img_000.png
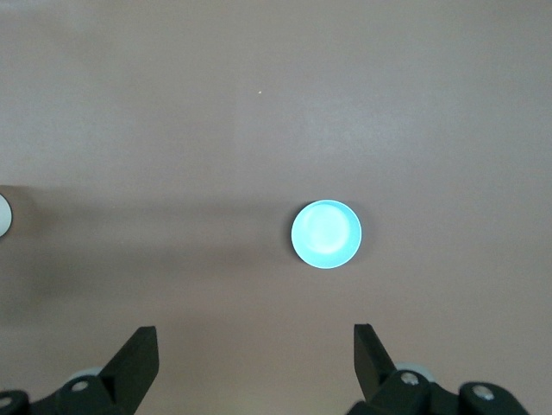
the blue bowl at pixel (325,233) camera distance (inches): 24.0
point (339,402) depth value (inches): 26.2
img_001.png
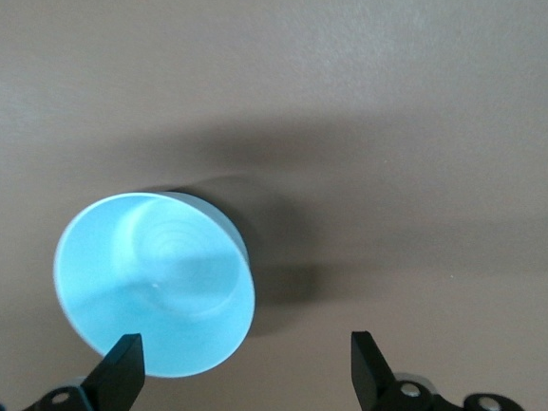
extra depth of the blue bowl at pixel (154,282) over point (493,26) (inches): 2.4
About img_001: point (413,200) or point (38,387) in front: point (413,200)
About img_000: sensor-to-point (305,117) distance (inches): 23.4
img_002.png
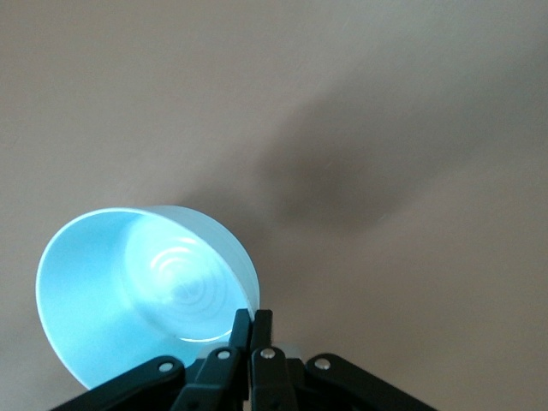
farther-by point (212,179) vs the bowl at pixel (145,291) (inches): 3.7
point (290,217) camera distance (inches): 11.9
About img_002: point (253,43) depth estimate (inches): 10.3
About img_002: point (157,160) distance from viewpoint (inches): 12.0
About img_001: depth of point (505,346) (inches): 10.1
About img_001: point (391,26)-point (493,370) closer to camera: point (391,26)
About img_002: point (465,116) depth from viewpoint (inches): 10.2
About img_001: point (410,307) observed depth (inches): 10.0
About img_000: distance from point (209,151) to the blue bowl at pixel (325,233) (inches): 10.2
